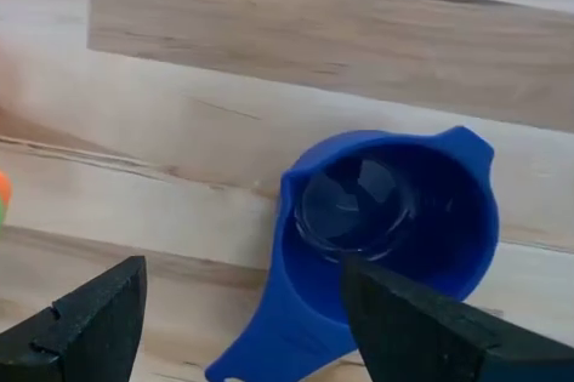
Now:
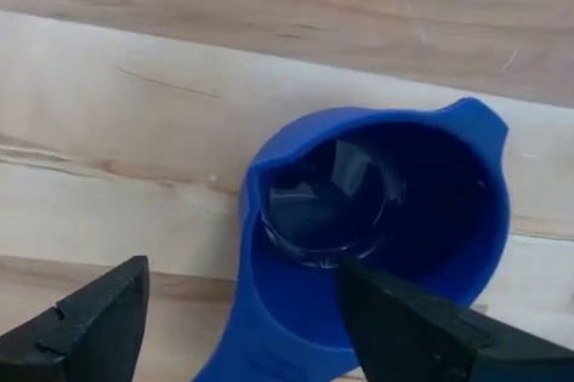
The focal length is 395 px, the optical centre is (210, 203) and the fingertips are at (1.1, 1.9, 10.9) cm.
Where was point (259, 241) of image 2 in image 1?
[290, 238]
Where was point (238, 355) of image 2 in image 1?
[269, 331]
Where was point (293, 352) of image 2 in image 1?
[316, 326]
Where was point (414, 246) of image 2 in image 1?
[424, 249]
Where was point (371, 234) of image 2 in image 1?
[388, 237]
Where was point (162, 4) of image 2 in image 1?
[221, 46]
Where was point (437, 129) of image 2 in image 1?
[436, 150]
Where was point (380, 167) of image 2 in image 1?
[397, 181]
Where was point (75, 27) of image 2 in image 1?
[154, 63]
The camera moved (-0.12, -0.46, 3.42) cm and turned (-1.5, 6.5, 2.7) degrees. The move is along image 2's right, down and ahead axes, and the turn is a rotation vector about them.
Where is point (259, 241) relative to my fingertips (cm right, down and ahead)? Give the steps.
Same point in image 1: (290, 238)
Lens distortion: small
Without the rotation = (290, 238) rotated by (1.5, -6.5, -2.7) degrees = (245, 224)
Shift in y = 224 - 241 = -17 px
Pixels from centre = 224 - 203 = 21 px
Depth = (focal length * move down - pixels from centre * move ahead) / shift = (395 * (-0.46) - 21 * 3.42) / (-17) = (-181.7 - 71.82) / (-17) = -253.52 / (-17) = 14.9 cm
Right of the camera = (x - centre x) * depth / focal length = (259 - 210) * 14.9 / 395 = 1.8 cm
Down from the camera = (y - centre y) * depth / focal length = (241 - 203) * 14.9 / 395 = 1.4 cm
Offset = (right, down, depth) - fingertips = (1.8, 1.4, 14.9) - (1.1, 1.9, 10.9) = (0.7, -0.5, 4.0) cm
Is that point where the fingertips would close? no
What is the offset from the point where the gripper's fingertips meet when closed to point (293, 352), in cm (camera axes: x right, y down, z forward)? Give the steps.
Same point in image 1: (316, 326)
Lens distortion: small
Without the rotation = (316, 326) rotated by (1.5, -6.5, -2.7) degrees = (274, 308)
Shift in y = 308 - 352 = -44 px
Pixels from centre = 308 - 203 = 105 px
Depth = (focal length * move down - pixels from centre * move ahead) / shift = (395 * (-0.46) - 105 * 3.42) / (-44) = (-181.7 - 359.1) / (-44) = -540.8 / (-44) = 12.3 cm
Right of the camera = (x - centre x) * depth / focal length = (293 - 210) * 12.3 / 395 = 2.6 cm
Down from the camera = (y - centre y) * depth / focal length = (352 - 203) * 12.3 / 395 = 4.6 cm
Offset = (right, down, depth) - fingertips = (2.6, 4.6, 12.3) - (1.1, 1.9, 10.9) = (1.5, 2.7, 1.4) cm
Is that point where the fingertips would close? no
